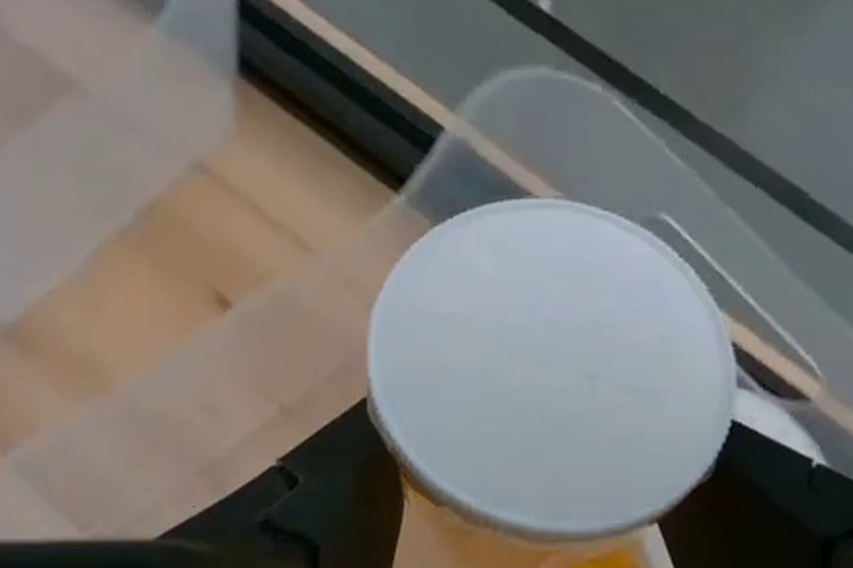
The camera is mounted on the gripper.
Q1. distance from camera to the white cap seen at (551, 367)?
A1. around 7.6 cm

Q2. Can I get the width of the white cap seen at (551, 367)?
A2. around 4.5 cm

